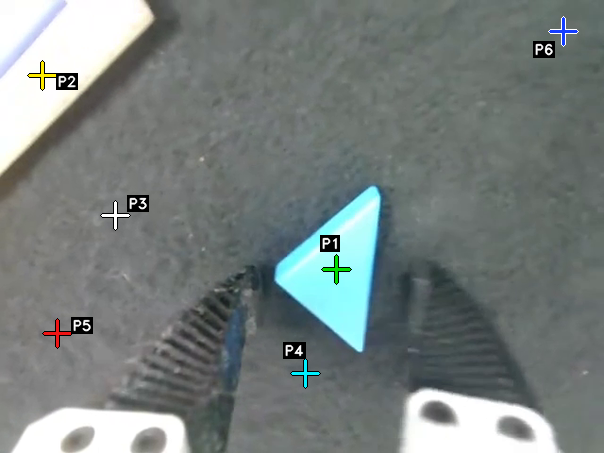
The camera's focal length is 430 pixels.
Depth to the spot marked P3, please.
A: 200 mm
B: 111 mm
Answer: B
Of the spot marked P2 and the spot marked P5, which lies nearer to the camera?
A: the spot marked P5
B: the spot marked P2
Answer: B
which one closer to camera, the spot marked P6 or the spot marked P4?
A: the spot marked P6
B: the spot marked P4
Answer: A
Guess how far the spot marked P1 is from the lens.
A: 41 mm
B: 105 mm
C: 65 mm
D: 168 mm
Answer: B
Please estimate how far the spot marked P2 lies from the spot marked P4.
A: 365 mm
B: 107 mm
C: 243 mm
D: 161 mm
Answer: B
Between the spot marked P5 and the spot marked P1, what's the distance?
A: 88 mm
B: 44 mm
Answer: A
